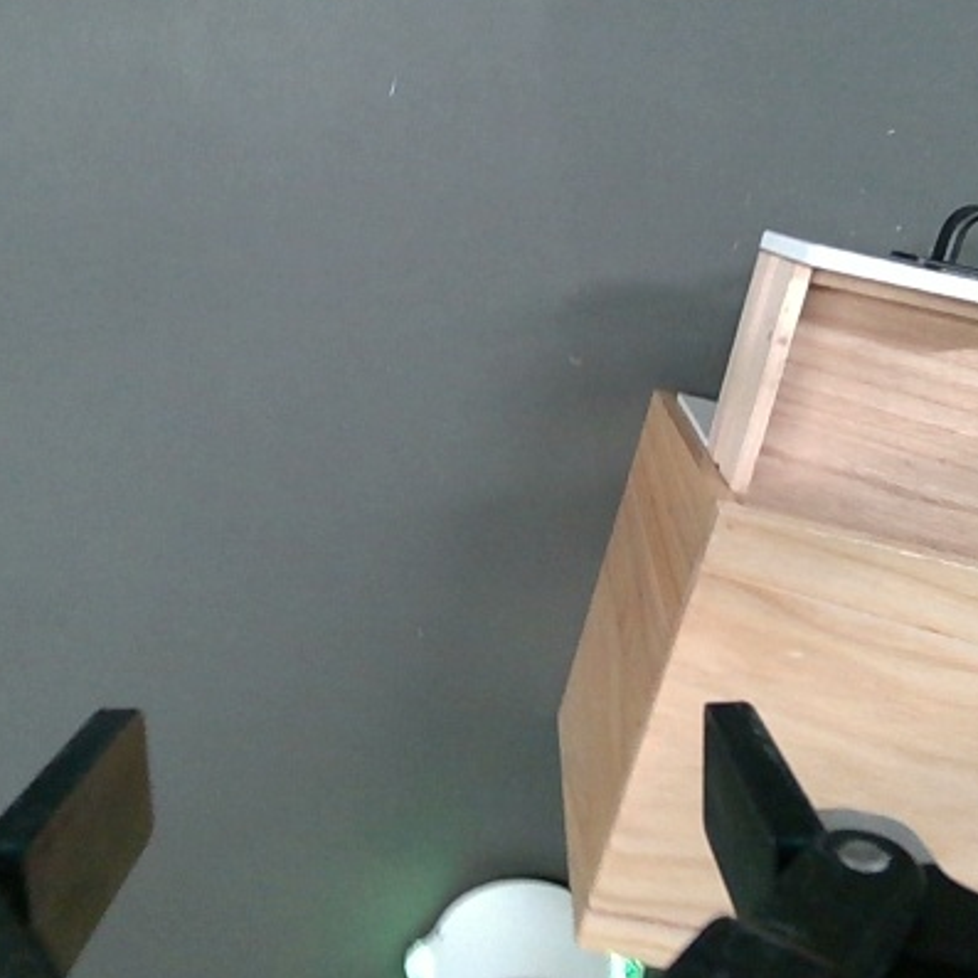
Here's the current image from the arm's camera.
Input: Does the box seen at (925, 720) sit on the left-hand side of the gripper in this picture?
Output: Nope
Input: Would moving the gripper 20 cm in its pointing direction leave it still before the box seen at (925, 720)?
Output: Yep
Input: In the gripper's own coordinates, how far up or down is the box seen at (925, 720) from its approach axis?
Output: 11.3 cm down
